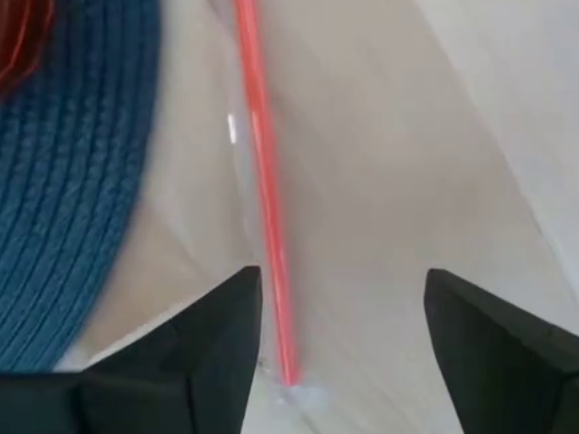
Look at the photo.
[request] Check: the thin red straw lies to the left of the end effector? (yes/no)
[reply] yes
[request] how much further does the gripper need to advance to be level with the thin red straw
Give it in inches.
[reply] roughly 1.5in
